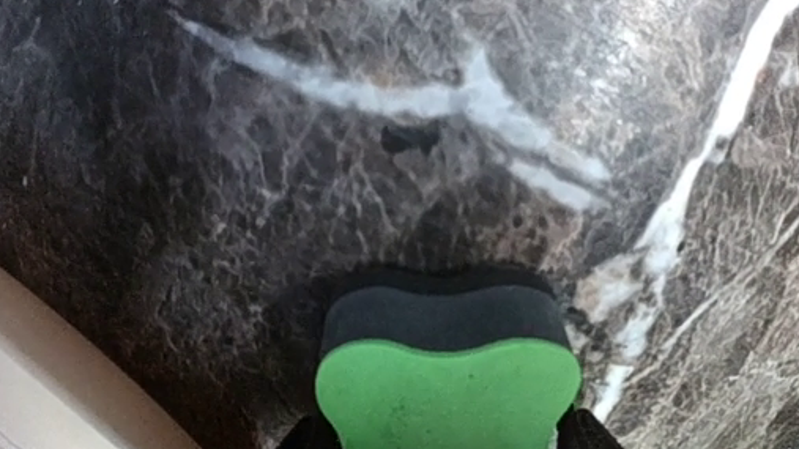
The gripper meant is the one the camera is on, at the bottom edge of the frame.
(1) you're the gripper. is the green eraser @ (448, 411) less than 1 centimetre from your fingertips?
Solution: no
